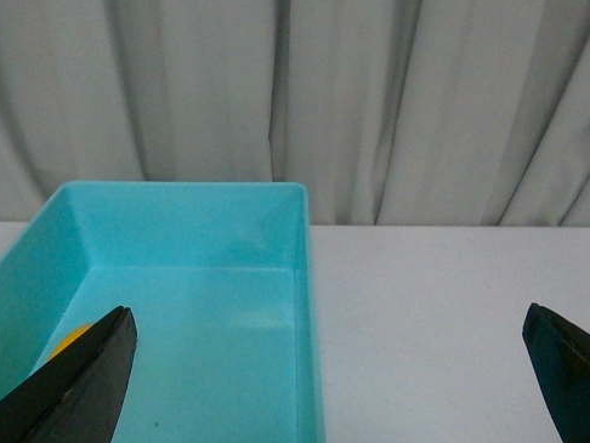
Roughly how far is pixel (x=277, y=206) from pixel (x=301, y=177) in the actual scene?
7.9 cm
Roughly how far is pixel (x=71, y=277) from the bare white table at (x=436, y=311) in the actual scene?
35.2 cm
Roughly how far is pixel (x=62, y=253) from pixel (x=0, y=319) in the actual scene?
9.9 cm
